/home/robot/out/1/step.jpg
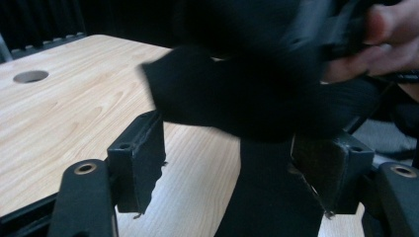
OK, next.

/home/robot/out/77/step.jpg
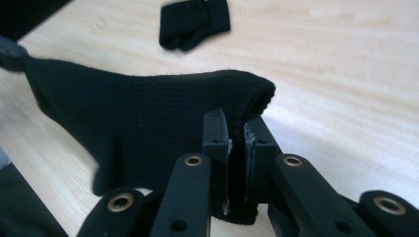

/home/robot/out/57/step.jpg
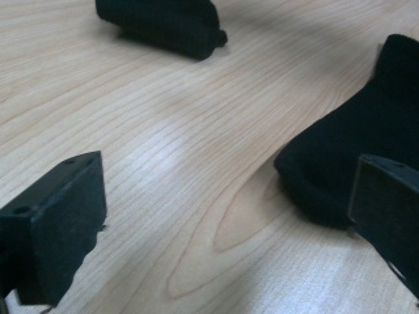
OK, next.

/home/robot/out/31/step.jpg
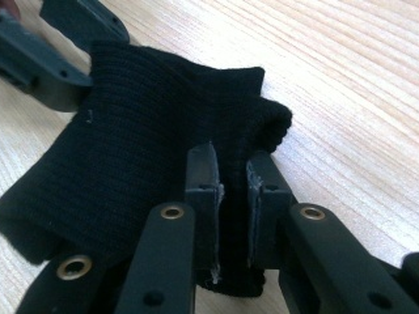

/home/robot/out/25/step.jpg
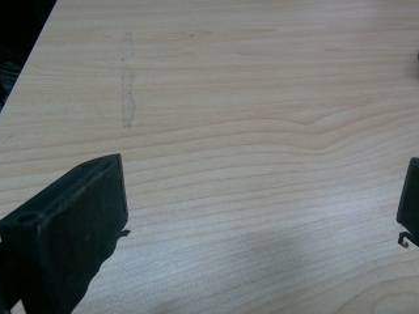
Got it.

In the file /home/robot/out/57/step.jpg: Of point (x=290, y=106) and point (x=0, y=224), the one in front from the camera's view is point (x=0, y=224).
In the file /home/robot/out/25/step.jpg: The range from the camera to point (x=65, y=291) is 6 cm.
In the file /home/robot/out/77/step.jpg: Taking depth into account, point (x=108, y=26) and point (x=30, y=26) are 27 cm apart.
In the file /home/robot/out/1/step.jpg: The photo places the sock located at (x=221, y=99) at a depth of 9 cm.
